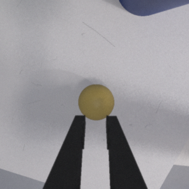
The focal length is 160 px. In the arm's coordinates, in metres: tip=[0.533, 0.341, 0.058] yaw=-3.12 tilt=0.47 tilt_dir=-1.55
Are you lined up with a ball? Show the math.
Ball: at (96, 102)
Spot straight below the gripper: (95, 108)
Error right in the image ≈ 0.001 m
Error up in the image ≈ 0.007 m
Image right, in the arm's axes = (cos(yaw), sin(yaw)) = (cos(-3.12), sin(-3.12)) = (-1.000, -0.022)
Image up, in the arm's axes = (-sin(yaw), cos(yaw)) = (0.022, -1.000)
Move = error right × image right + error up × image up = 0.001 × (-1.000, -0.022) + 0.007 × (0.022, -1.000) = (-0.001, -0.007) m
New position = tip + move = (0.533, 0.341) + (-0.001, -0.007) = (0.532, 0.334) m
Distance to move = √((-0.001)² + (-0.007)²) = 0.007 m
Lined up (within 0.02 m)? 0.007 < 0.02, so yes
